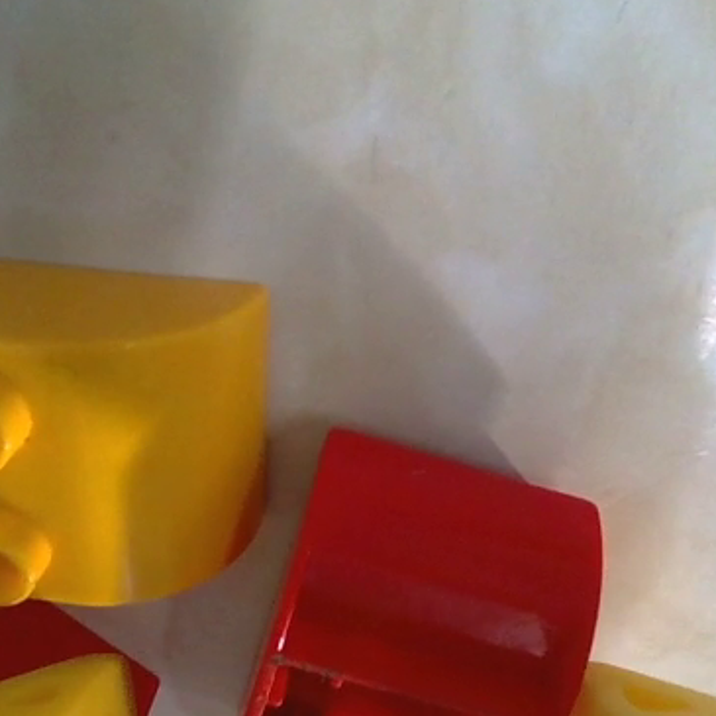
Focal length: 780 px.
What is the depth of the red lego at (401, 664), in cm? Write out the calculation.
Real span ≈ 3.2 cm
Opposite edges: (266, 624), (569, 714)
Span in the image = sqrt((569 - 266)^2 + (714 - 624)^2) = 316 px
Depth = focal length * real span / span in the image = 780 * 3.2 / 316 = 7.9 cm
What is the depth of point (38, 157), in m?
0.079
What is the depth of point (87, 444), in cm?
7.1
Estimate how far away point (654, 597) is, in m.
0.099
